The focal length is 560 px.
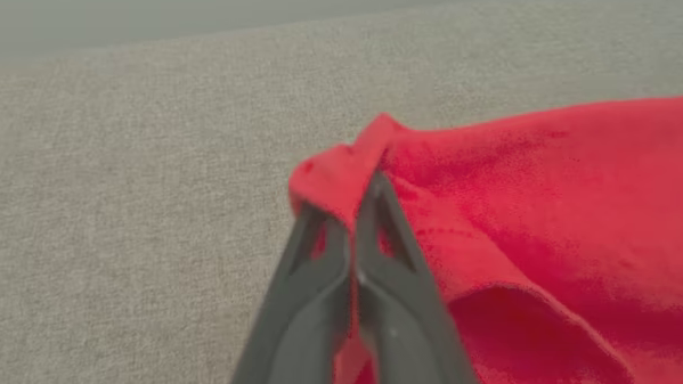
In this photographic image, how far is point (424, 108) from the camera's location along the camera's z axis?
0.26 m

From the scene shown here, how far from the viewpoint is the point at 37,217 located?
0.755 feet

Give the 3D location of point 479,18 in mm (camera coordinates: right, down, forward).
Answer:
(82, -103, 323)

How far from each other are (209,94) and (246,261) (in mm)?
109

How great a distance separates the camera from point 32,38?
0.59 metres

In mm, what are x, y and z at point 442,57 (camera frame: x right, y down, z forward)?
(54, -71, 291)

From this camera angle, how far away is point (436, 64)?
28.8 cm

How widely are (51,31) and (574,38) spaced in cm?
52.6

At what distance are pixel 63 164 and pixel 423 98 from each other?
0.544 ft

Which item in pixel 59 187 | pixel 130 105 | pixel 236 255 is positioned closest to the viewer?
pixel 236 255

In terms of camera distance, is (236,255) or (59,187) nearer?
(236,255)

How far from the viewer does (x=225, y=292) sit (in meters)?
0.20

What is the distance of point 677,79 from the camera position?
269mm

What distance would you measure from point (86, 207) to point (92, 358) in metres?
0.07

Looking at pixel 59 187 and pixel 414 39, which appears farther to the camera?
pixel 414 39

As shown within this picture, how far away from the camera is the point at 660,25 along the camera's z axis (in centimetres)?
30.4

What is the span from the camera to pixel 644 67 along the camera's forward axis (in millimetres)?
275

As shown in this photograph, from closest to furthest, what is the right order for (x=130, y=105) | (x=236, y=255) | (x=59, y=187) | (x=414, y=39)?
1. (x=236, y=255)
2. (x=59, y=187)
3. (x=130, y=105)
4. (x=414, y=39)

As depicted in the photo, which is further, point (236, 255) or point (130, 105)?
point (130, 105)

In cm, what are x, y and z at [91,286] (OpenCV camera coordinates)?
(-9.0, 3.4, 20.7)

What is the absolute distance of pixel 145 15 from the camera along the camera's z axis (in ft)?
1.94

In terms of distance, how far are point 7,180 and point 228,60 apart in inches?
4.80

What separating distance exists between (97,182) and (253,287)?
3.57 inches
